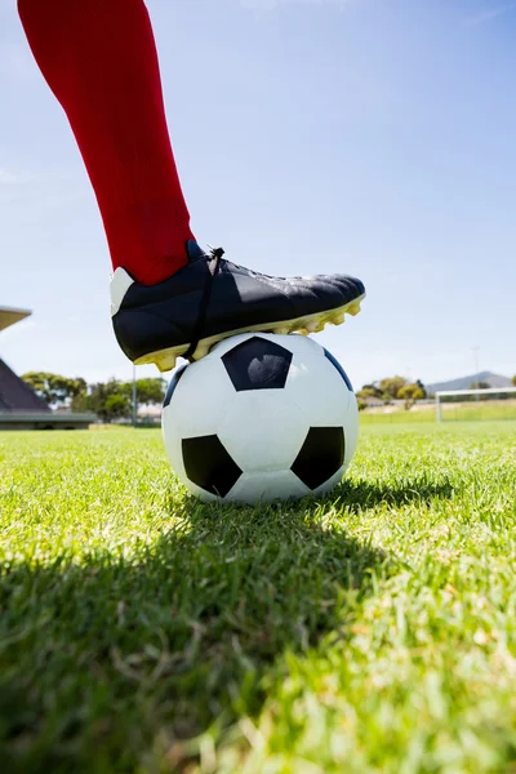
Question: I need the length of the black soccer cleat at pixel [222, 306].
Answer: Around 28.4 centimeters long.

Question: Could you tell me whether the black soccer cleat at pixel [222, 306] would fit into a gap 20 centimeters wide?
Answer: Yep

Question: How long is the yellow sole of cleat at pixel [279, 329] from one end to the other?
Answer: I'd guess 26.9 centimeters.

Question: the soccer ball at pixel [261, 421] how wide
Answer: 21.3 centimeters, roughly.

